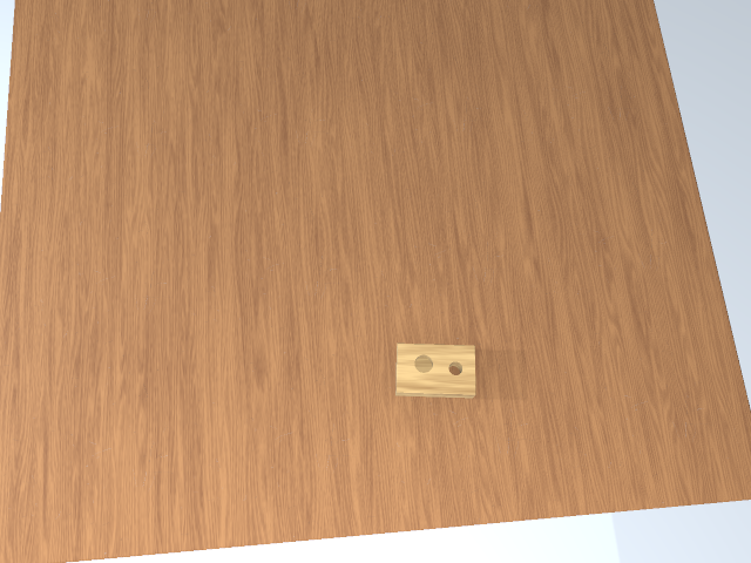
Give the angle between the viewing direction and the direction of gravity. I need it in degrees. 17
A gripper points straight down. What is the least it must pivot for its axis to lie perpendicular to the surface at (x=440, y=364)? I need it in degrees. 0
